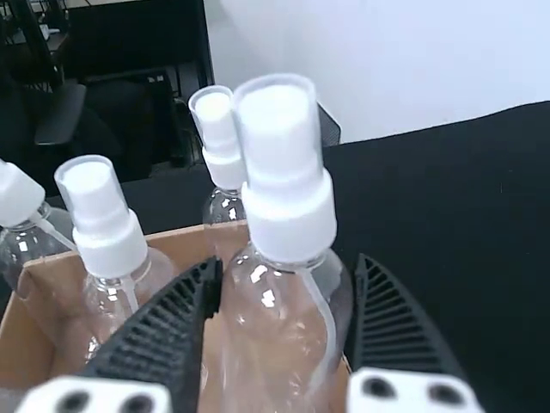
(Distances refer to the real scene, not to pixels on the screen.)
[INFO] est. distance point [523, 224] to point [173, 156]: 132.7 cm
[INFO] less depth (point [479, 107] vs point [509, 133]): point [509, 133]
[INFO] more remote of point [173, 156] and point [523, 224]: point [173, 156]
[INFO] point [162, 223] distance to camera: 33.0 cm
[INFO] point [456, 175] depth (from camera): 35.8 cm
